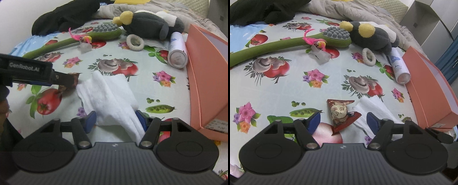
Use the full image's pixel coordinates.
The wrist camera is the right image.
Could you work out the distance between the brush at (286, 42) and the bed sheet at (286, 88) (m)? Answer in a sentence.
Going straight from the brush at (286, 42) to the bed sheet at (286, 88) covers 0.144 m.

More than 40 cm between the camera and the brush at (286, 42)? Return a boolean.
False

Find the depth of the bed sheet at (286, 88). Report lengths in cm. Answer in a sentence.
The distance from the camera to the bed sheet at (286, 88) is 19.4 cm.

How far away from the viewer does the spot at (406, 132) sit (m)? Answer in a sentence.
The depth of the spot at (406, 132) is 0.068 m.

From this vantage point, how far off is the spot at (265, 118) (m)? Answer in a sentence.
The spot at (265, 118) appears at a camera distance of 0.142 m.

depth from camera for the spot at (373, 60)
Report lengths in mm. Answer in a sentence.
The camera sees the spot at (373, 60) at a depth of 361 mm.

